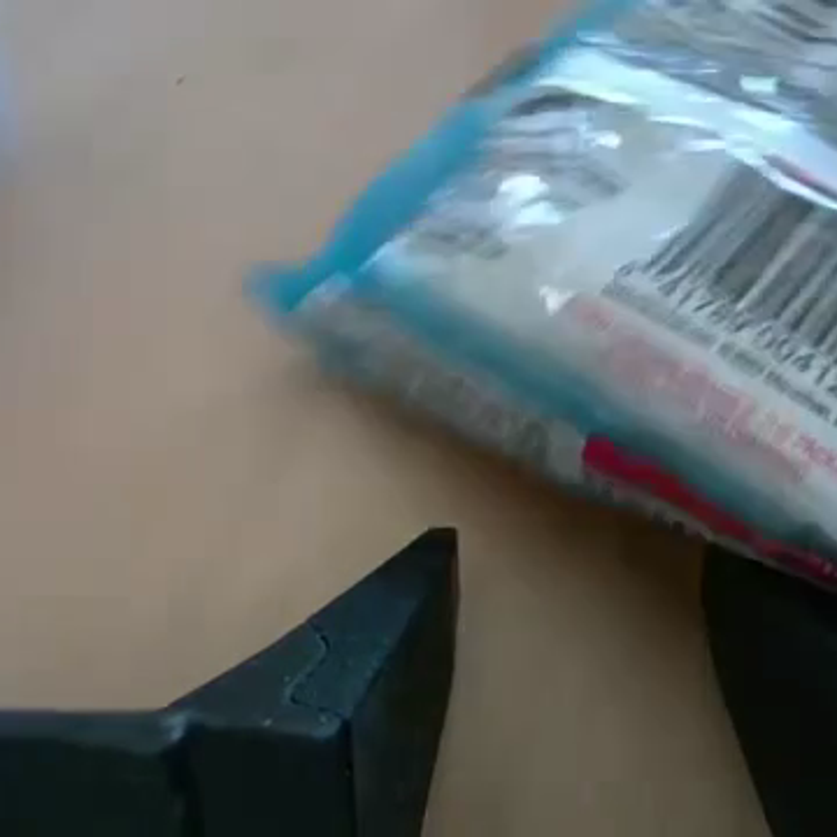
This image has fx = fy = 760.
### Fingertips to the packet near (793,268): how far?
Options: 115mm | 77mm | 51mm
51mm

